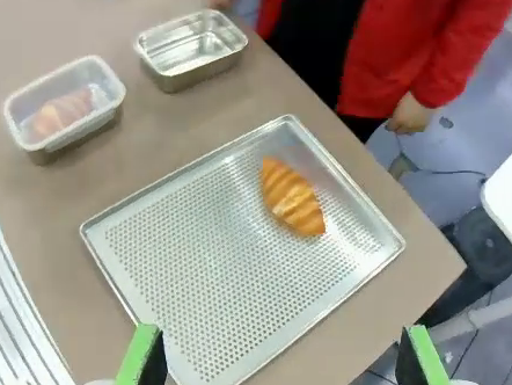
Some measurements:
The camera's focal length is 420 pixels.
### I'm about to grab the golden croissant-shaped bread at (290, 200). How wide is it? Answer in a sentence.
For the golden croissant-shaped bread at (290, 200), the width is 7.1 cm.

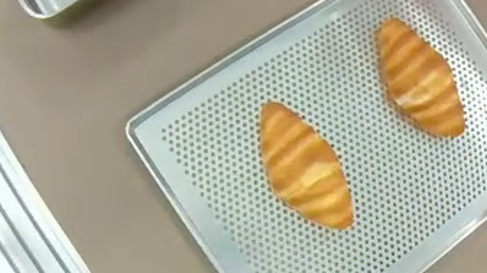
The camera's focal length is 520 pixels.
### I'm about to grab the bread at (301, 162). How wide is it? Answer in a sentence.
For the bread at (301, 162), the width is 7.0 cm.

